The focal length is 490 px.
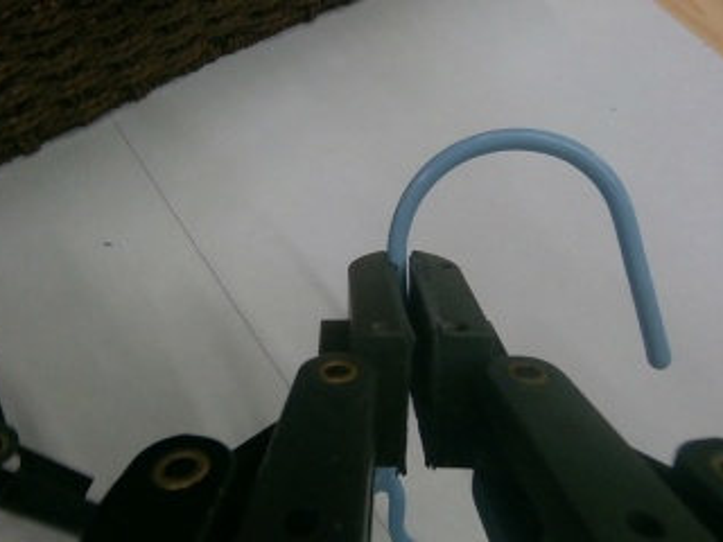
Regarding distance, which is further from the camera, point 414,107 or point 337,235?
point 414,107

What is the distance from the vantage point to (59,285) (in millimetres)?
197

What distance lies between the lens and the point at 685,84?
26.8cm

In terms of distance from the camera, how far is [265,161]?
0.745ft

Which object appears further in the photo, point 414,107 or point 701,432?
point 414,107

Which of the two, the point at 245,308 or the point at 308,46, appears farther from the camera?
the point at 308,46

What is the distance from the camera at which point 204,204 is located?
0.216m

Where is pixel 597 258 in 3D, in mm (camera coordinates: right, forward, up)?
(107, 224, 6)

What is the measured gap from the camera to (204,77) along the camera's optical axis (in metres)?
0.241

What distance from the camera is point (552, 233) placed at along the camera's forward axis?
0.743 feet

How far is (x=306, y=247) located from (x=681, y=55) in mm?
240

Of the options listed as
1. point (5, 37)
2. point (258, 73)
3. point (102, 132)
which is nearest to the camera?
point (5, 37)

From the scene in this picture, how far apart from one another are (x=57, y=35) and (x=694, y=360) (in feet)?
0.955

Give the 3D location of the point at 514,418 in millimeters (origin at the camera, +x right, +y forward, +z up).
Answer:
(19, 61, -18)

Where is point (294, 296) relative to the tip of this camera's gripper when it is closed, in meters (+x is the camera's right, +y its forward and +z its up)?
(-0.035, 0.092, -0.004)

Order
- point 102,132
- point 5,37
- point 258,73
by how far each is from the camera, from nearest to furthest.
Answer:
point 5,37 < point 102,132 < point 258,73

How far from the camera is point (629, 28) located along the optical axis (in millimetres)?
281

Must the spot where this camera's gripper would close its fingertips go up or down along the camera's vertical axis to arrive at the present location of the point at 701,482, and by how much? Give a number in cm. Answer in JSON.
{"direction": "down", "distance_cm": 1.7}

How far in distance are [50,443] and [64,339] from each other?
0.039 meters

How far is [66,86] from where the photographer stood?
0.203 m

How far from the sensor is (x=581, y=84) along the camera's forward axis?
0.857 feet

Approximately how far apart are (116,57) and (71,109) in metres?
0.031

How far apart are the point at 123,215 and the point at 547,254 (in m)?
0.188

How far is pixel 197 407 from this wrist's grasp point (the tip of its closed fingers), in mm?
110

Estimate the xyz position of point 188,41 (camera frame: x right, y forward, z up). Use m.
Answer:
(-0.081, 0.227, 0.107)

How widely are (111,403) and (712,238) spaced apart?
0.895 ft

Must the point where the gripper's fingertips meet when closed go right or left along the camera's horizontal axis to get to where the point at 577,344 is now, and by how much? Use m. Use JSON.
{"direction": "right", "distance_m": 0.084}
